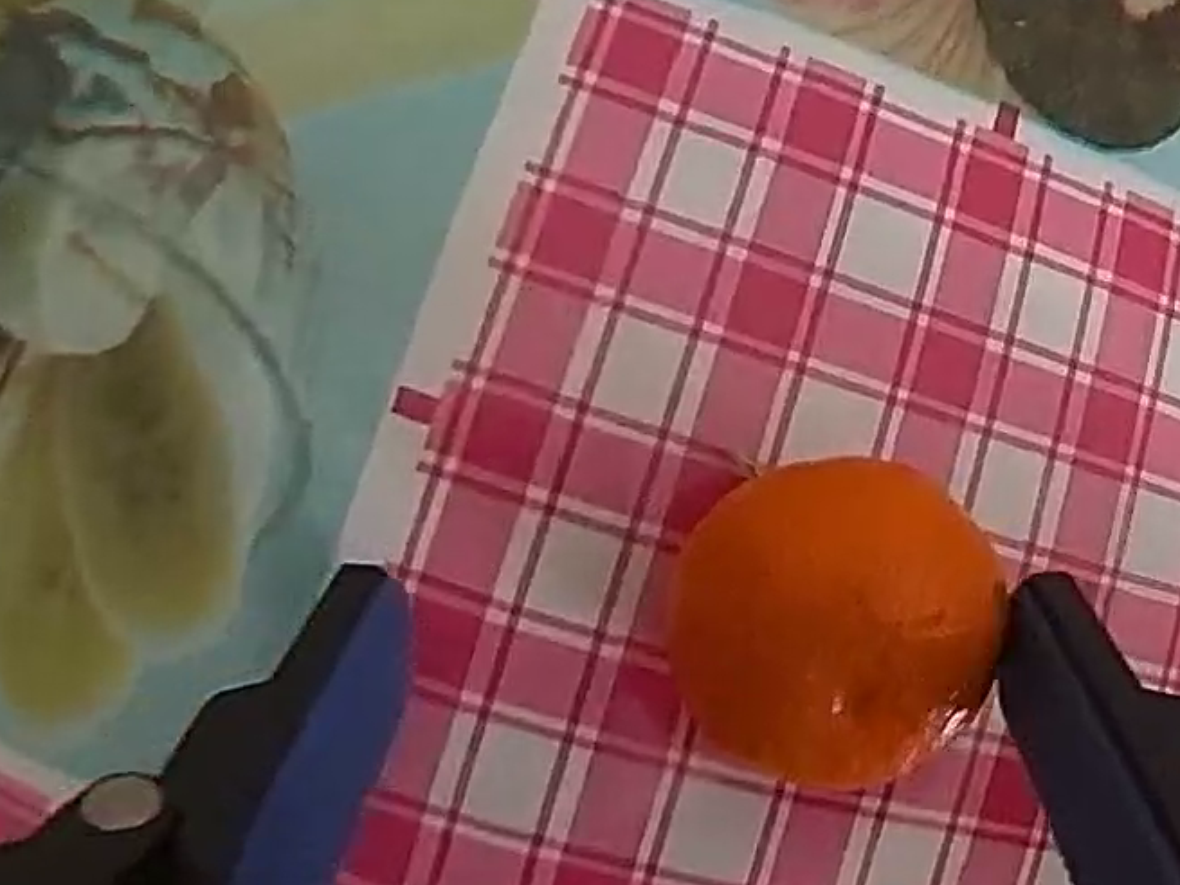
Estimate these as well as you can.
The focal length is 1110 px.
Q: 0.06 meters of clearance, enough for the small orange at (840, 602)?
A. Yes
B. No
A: A. Yes
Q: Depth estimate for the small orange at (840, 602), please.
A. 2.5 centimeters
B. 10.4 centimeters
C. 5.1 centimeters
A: B. 10.4 centimeters
